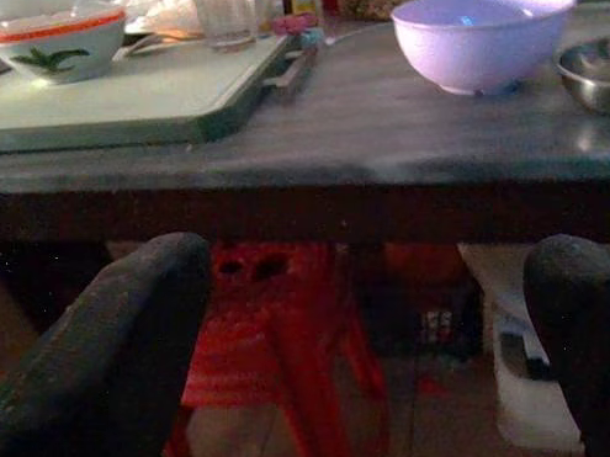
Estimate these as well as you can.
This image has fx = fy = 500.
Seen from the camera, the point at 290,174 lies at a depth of 34.6 cm.
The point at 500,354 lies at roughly 76.7 cm from the camera.
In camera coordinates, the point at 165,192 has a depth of 38.7 cm.
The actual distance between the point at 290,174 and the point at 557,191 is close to 17.6 cm.
